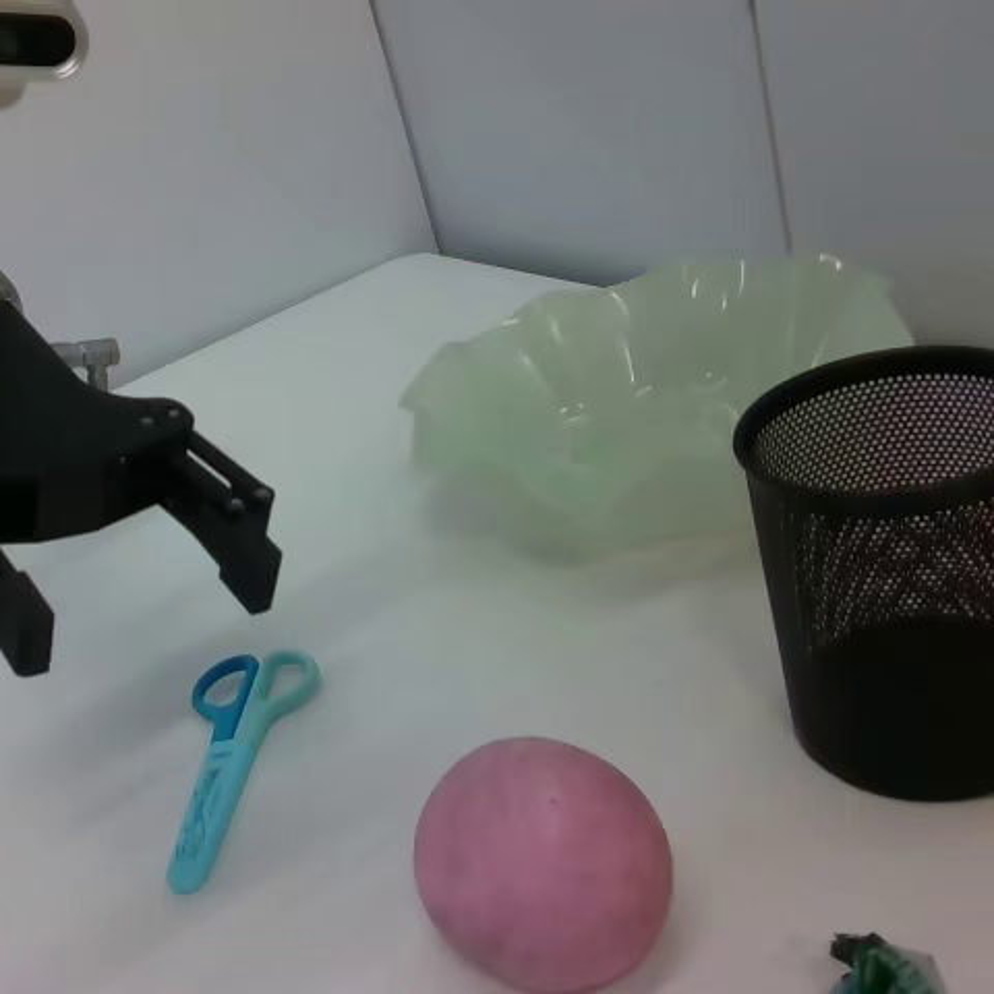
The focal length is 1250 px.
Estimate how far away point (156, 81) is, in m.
0.866
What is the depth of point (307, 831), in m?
0.423
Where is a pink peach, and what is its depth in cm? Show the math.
Position in the image: (543, 858)
Endpoints: (426, 807), (663, 926)
Size in pixels = √((663 − 426)² + (926 − 807)²) = 265 px
Real size ≈ 6.7 cm
Depth = focal length × real size ÷ size in pixels = 1250 × 6.7 ÷ 265 = 31.6 cm
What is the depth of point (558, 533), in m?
0.542
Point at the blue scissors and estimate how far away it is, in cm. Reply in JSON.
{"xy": [230, 756], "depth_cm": 46.0}
